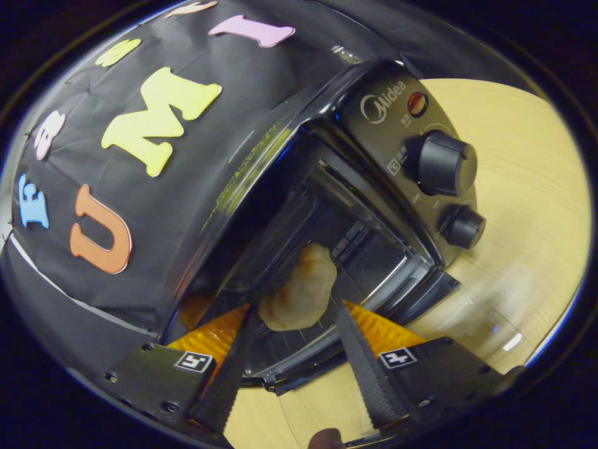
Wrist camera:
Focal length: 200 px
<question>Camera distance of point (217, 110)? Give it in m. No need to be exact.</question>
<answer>0.43 meters.</answer>
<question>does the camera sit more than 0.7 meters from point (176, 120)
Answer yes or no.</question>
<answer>No.</answer>
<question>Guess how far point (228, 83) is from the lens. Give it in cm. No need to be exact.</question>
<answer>40 centimeters.</answer>
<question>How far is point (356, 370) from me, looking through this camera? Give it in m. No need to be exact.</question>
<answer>0.07 meters.</answer>
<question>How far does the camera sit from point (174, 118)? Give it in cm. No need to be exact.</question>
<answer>41 centimeters.</answer>
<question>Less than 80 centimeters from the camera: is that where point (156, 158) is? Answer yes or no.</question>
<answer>Yes.</answer>
